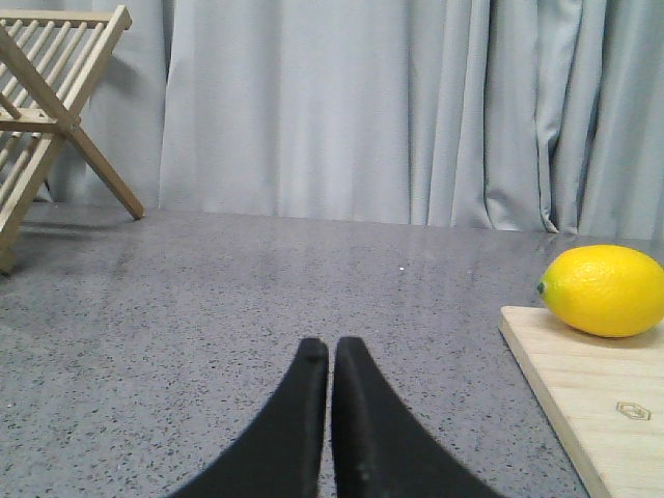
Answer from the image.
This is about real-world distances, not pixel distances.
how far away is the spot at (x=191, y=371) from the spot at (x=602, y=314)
approx 275 millimetres
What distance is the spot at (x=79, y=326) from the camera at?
It's about 397 millimetres away.
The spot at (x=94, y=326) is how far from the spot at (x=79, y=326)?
~12 millimetres
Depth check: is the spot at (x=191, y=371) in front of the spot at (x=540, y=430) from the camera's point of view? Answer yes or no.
No
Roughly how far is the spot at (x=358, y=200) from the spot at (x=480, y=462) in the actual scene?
It's about 509 millimetres.
